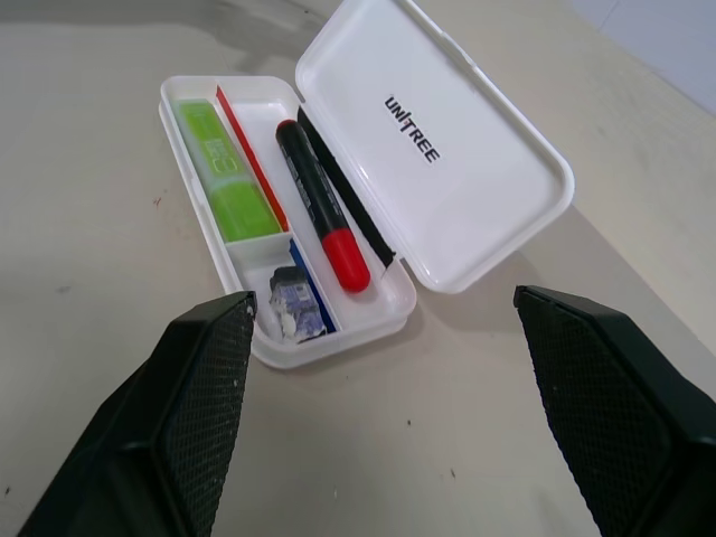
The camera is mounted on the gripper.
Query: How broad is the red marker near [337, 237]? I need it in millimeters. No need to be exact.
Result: That'd be about 18 mm.
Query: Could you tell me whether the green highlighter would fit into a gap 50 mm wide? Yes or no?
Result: yes
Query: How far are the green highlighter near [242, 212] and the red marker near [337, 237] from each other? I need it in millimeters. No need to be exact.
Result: Roughly 52 mm.
